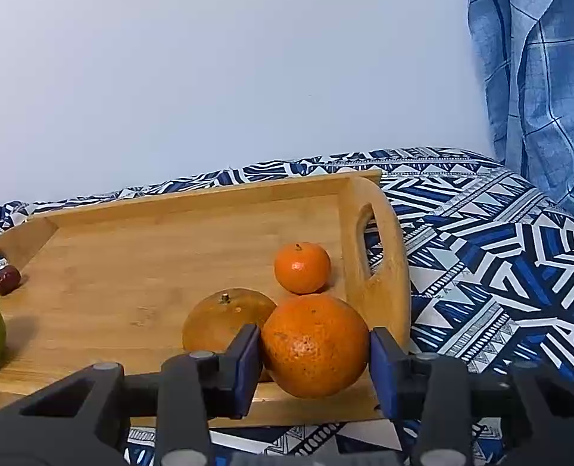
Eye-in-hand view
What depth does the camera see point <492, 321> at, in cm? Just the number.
24
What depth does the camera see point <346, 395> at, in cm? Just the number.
18
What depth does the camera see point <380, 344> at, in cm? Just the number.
12
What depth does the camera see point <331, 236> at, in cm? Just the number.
34
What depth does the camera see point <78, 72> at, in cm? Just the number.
54
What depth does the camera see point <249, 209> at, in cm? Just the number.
40
